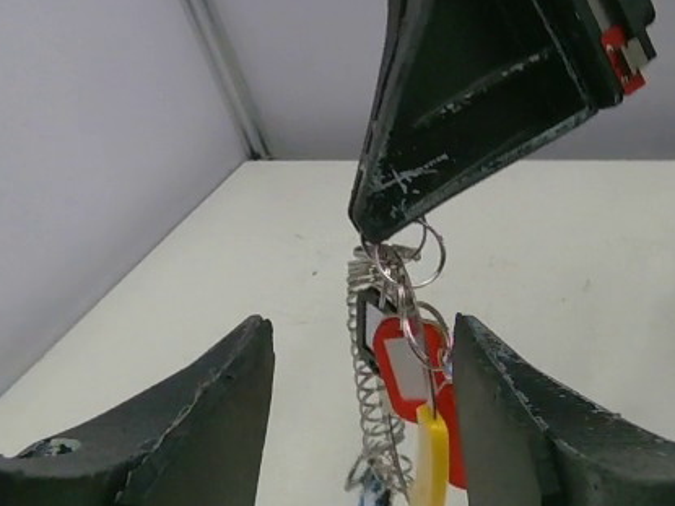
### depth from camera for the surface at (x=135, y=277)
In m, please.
0.778 meters

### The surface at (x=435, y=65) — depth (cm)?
19.4 centimeters

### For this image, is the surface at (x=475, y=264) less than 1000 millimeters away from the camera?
yes

